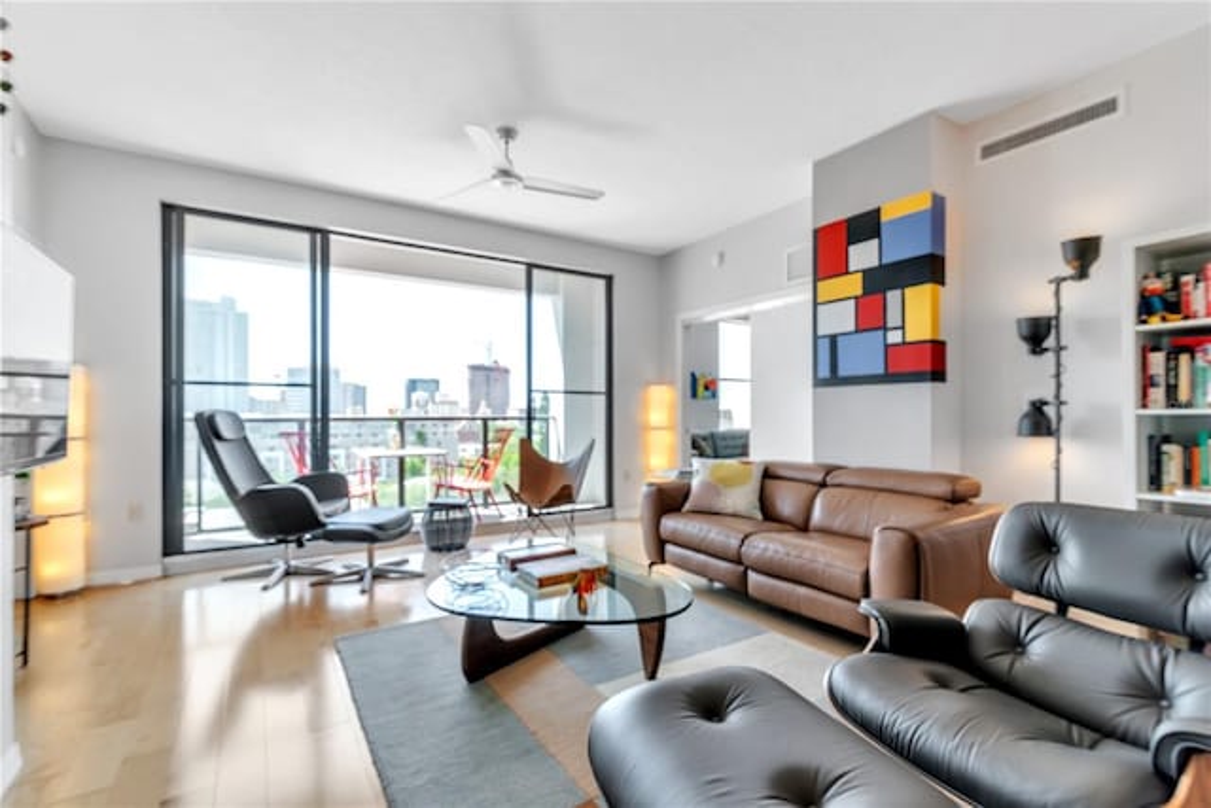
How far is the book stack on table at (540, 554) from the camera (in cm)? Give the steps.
Endpoints: (498, 563), (575, 547)
Actual span ≈ 38.0 cm
Span in the image = √((575 - 498)² + (563 - 547)²) = 79 px
Focal length ≈ 560 px
Depth = focal length × actual span / span in the image = 560 × 38.0 / 79 = 269.4 cm
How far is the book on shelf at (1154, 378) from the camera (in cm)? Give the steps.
Endpoints: (1154, 348), (1153, 409)
Actual span ≈ 26.5 cm
Span in the image = √((1154 - 1153)² + (409 - 348)²) = 61 px
Depth = focal length × actual span / span in the image = 560 × 26.5 / 61 = 243.3 cm
